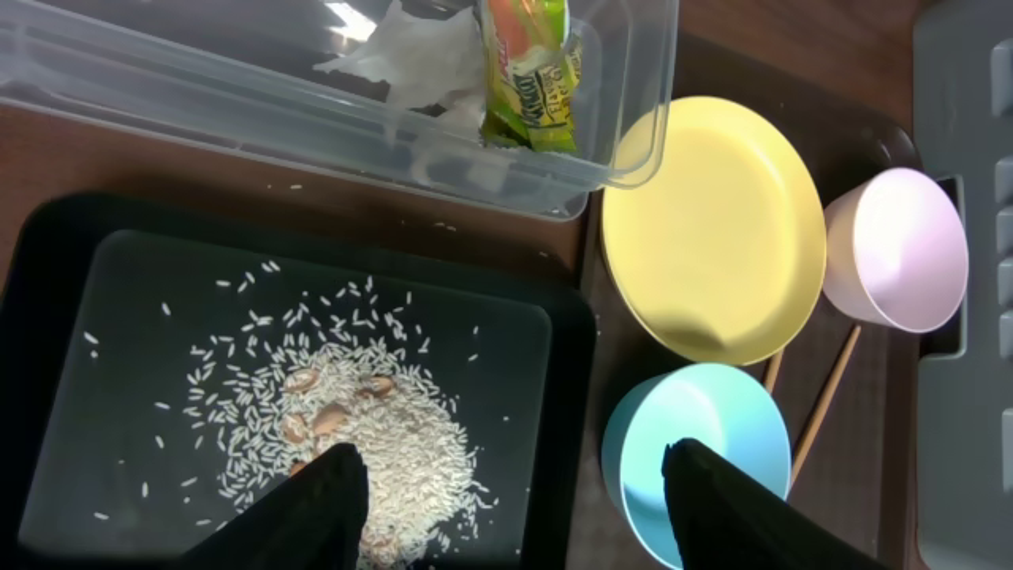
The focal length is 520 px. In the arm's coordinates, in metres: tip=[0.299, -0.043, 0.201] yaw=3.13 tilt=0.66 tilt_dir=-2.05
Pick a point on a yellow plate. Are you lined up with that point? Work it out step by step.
Yellow plate: at (720, 224)
Going straight down, the gripper lands at: (385, 385)
Error right in the picture ≈ 0.230 m
Error up in the picture ≈ 0.112 m
Picture right, in the arm's axes = (cos(yaw), sin(yaw)) = (cos(3.13), sin(3.13)) = (-1.000, 0.012)
Picture up, in the arm's axes = (-sin(yaw), cos(yaw)) = (-0.012, -1.000)
Move = error right × picture right + error up × picture up = 0.230 × (-1.000, 0.012) + 0.112 × (-0.012, -1.000) = (-0.231, -0.109) m
Target = tip + move = (0.299, -0.043) + (-0.231, -0.109) = (0.068, -0.152) m
Distance to move = √((-0.231)² + (-0.109)²) = 0.255 m
Lined up (within 0.02 m)? 0.255 ≥ 0.02, so no
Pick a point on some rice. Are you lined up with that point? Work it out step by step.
Rice: at (350, 428)
Going straight down, the gripper lands at: (385, 385)
Error right in the picture ≈ -0.018 m
Error up in the picture ≈ -0.023 m
Picture right, in the arm's axes = (cos(yaw), sin(yaw)) = (cos(3.13), sin(3.13)) = (-1.000, 0.012)
Picture up, in the arm's axes = (-sin(yaw), cos(yaw)) = (-0.012, -1.000)
Move = error right × picture right + error up × picture up = -0.018 × (-1.000, 0.012) + (-0.023) × (-0.012, -1.000) = (0.018, 0.023) m
Target = tip + move = (0.299, -0.043) + (0.018, 0.023) = (0.317, -0.020) m
Distance to move = √(0.018² + 0.023²) = 0.029 m
Lined up (within 0.02 m)? 0.029 ≥ 0.02, so no
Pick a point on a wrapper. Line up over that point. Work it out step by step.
Wrapper: at (531, 65)
Going straight down, the gripper lands at: (385, 385)
Error right in the picture ≈ 0.052 m
Error up in the picture ≈ 0.155 m
Picture right, in the arm's axes = (cos(yaw), sin(yaw)) = (cos(3.13), sin(3.13)) = (-1.000, 0.012)
Picture up, in the arm's axes = (-sin(yaw), cos(yaw)) = (-0.012, -1.000)
Move = error right × picture right + error up × picture up = 0.052 × (-1.000, 0.012) + 0.155 × (-0.012, -1.000) = (-0.054, -0.154) m
Target = tip + move = (0.299, -0.043) + (-0.054, -0.154) = (0.245, -0.197) m
Distance to move = √((-0.054)² + (-0.154)²) = 0.163 m
Already lined up (within 0.02 m)? 0.163 ≥ 0.02, so no
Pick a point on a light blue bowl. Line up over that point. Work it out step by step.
Light blue bowl: at (732, 409)
Going straight down, the gripper lands at: (385, 385)
Error right in the picture ≈ 0.215 m
Error up in the picture ≈ -0.016 m
Picture right, in the arm's axes = (cos(yaw), sin(yaw)) = (cos(3.13), sin(3.13)) = (-1.000, 0.012)
Picture up, in the arm's axes = (-sin(yaw), cos(yaw)) = (-0.012, -1.000)
Move = error right × picture right + error up × picture up = 0.215 × (-1.000, 0.012) + (-0.016) × (-0.012, -1.000) = (-0.215, 0.019) m
Target = tip + move = (0.299, -0.043) + (-0.215, 0.019) = (0.084, -0.024) m
Distance to move = √((-0.215)² + 0.019²) = 0.216 m
Already lined up (within 0.02 m)? 0.216 ≥ 0.02, so no
